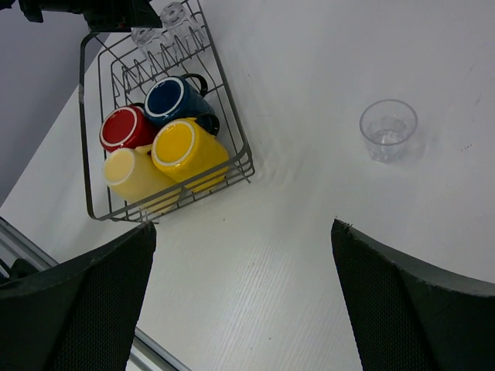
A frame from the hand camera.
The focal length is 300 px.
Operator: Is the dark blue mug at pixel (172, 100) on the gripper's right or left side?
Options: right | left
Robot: left
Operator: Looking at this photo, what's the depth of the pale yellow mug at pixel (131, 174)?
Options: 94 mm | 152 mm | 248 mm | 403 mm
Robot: 403 mm
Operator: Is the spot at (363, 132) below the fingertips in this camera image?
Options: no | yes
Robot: no
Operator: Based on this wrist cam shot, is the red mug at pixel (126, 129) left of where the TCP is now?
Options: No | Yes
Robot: Yes
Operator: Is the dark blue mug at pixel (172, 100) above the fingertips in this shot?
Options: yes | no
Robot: yes
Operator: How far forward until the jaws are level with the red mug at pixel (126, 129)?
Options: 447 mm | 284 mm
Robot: 284 mm
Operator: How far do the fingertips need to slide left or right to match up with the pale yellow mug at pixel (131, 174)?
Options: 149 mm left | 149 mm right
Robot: 149 mm left
